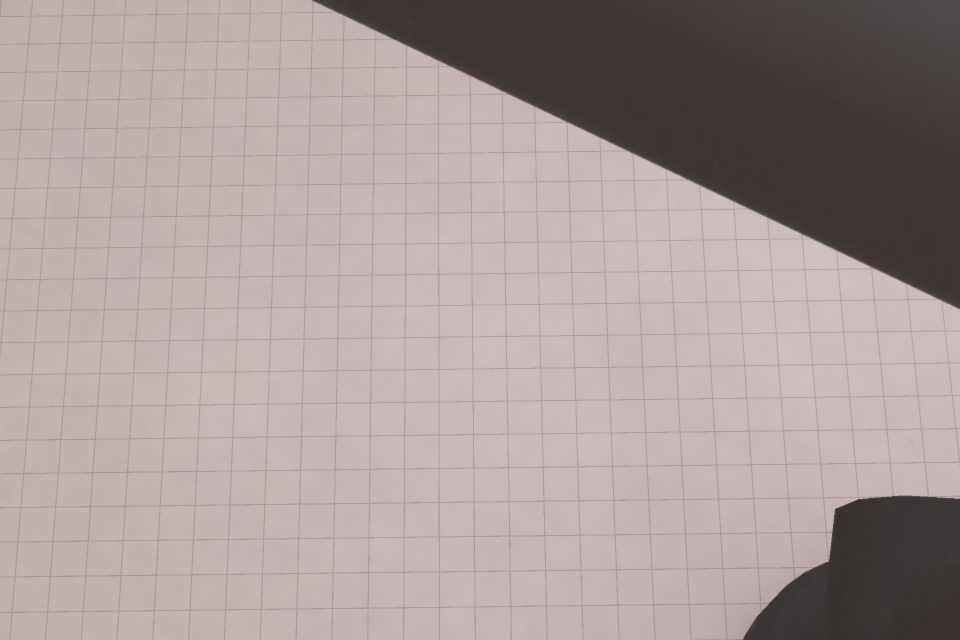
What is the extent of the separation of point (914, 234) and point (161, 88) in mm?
427

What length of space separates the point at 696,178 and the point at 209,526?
33.4 centimetres

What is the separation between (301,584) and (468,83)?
0.650 ft

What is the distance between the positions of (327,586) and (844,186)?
347 mm

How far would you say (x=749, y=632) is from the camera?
53.3cm

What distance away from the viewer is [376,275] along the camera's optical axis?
59.5 centimetres

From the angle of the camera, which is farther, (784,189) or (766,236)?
(766,236)

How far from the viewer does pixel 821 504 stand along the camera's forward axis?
566mm

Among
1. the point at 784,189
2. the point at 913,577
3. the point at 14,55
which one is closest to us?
the point at 784,189

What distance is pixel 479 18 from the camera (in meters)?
0.270

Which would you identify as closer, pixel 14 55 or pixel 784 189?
pixel 784 189

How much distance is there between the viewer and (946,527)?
0.423m

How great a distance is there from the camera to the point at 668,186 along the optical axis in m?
0.606

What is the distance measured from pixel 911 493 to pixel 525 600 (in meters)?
0.139

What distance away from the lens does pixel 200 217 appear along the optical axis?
60.3cm

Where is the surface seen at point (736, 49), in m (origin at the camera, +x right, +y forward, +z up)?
(0.039, 0.248, 0.041)

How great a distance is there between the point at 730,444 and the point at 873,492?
0.051 metres

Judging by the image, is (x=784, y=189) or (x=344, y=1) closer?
(x=784, y=189)

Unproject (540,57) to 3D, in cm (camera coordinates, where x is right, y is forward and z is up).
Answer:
(1.0, 26.8, 4.3)

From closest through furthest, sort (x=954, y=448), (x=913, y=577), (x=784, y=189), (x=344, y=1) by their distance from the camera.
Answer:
(x=784, y=189)
(x=344, y=1)
(x=913, y=577)
(x=954, y=448)

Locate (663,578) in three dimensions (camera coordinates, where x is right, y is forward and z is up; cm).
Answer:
(6.2, 55.8, -8.8)

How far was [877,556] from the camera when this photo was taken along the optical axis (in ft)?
1.414

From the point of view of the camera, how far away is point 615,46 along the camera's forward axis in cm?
25.8
